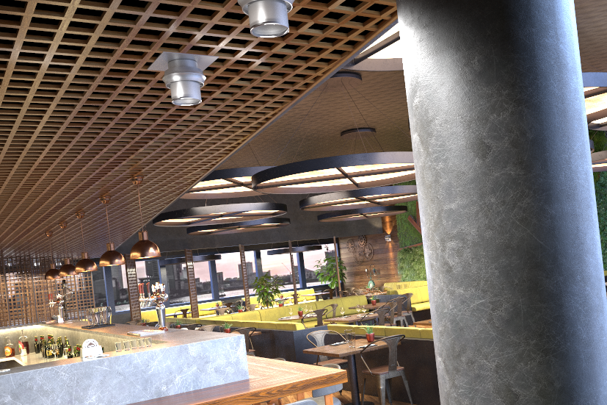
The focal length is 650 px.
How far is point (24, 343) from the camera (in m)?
9.867
